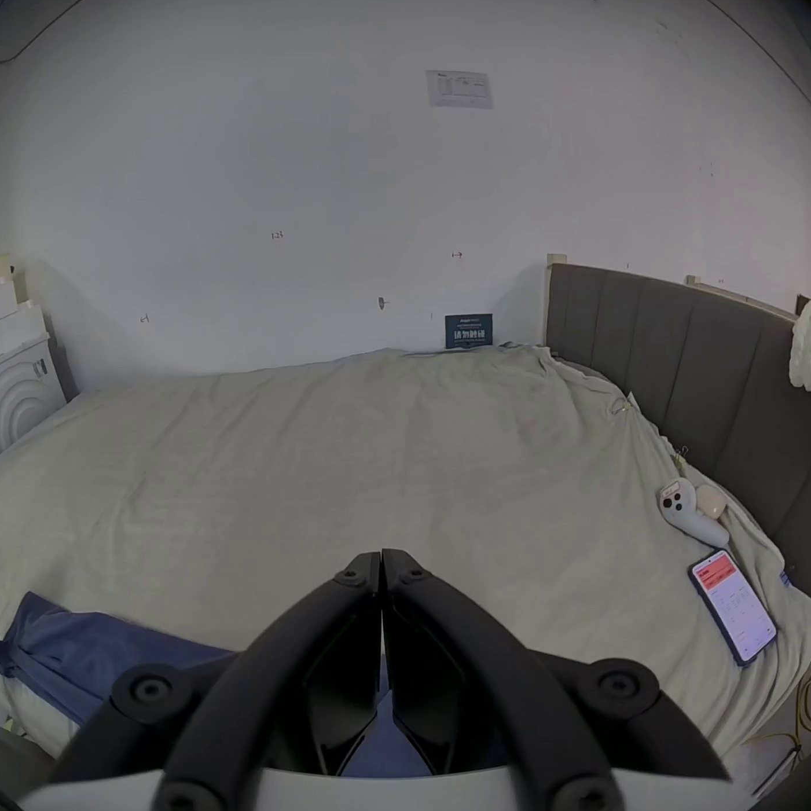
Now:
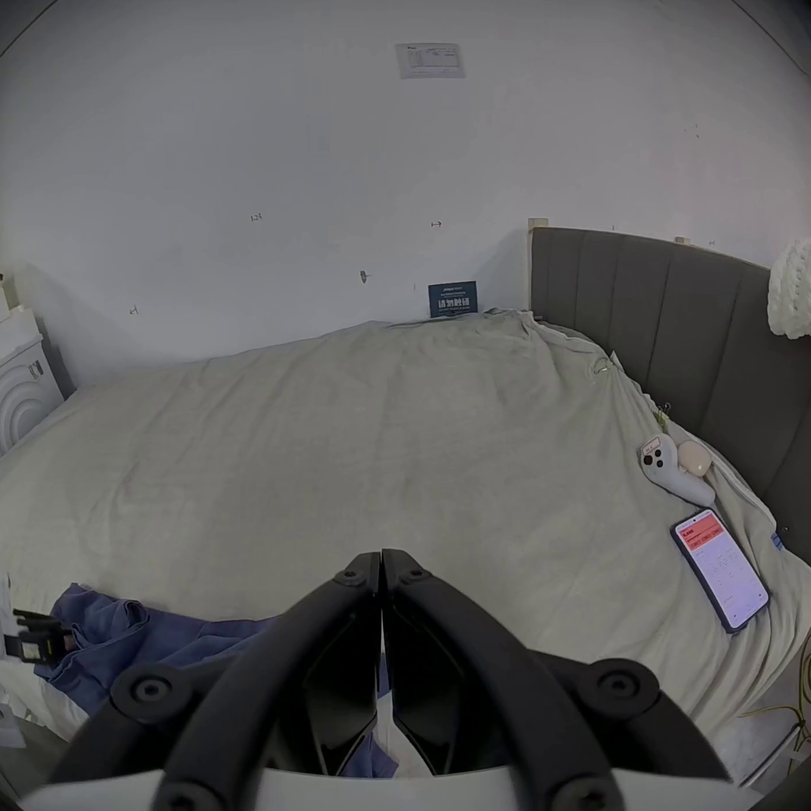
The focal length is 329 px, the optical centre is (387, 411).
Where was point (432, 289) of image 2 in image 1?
[449, 320]
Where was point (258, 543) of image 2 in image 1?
[278, 578]
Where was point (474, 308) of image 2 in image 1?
[489, 341]
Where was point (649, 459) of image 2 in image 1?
[669, 503]
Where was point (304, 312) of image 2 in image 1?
[319, 335]
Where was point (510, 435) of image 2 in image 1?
[534, 475]
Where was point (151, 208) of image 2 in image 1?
[170, 216]
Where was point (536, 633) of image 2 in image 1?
hidden
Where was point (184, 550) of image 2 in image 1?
[197, 580]
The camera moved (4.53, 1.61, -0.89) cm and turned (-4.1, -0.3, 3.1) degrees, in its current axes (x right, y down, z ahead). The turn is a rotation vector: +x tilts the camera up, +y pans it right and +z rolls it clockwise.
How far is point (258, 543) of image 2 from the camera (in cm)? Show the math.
Match in image 1: (278, 578)
Lens distortion: too large to triangulate
Depth: about 38.8 cm
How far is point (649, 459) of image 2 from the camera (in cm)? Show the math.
Match in image 1: (669, 503)
Lens distortion: too large to triangulate
Depth: about 36.6 cm
